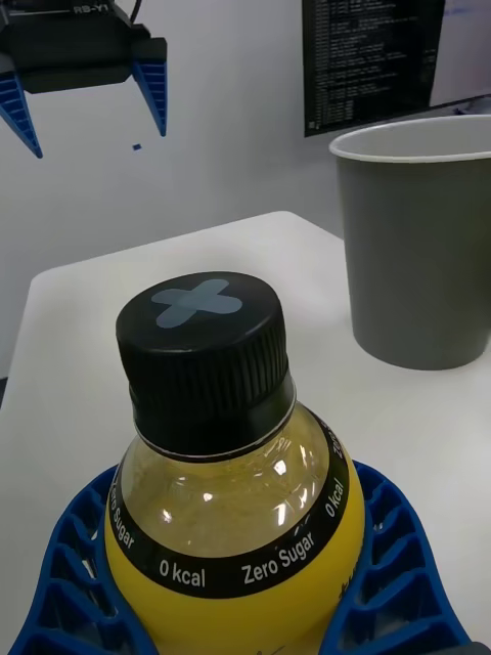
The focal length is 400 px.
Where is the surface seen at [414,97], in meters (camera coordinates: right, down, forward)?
(0.677, -0.911, 1.553)

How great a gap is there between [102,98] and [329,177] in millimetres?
1067

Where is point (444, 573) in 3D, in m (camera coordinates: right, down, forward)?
(0.139, 0.166, 0.271)

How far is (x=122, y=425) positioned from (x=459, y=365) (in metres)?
0.375

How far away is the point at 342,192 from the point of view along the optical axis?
408 mm

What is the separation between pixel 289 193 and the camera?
75.27 inches

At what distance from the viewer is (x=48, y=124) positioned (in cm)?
142.3

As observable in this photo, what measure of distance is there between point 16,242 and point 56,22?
1.412 meters

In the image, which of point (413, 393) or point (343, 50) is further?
point (343, 50)

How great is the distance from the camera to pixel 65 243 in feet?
5.343

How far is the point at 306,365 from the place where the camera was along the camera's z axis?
48.0 cm

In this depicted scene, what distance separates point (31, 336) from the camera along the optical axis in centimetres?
62.6

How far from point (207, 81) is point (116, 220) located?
0.652 m

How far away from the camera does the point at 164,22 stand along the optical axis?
55.56 inches

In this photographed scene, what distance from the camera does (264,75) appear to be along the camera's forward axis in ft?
5.302

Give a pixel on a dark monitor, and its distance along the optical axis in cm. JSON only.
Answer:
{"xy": [374, 61], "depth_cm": 142.9}

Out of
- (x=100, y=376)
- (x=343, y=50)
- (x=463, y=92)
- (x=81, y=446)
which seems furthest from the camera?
(x=463, y=92)

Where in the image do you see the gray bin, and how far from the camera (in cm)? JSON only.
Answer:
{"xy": [418, 247], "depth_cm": 35.9}

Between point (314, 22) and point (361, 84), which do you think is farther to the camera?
point (361, 84)

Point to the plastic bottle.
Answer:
(219,451)
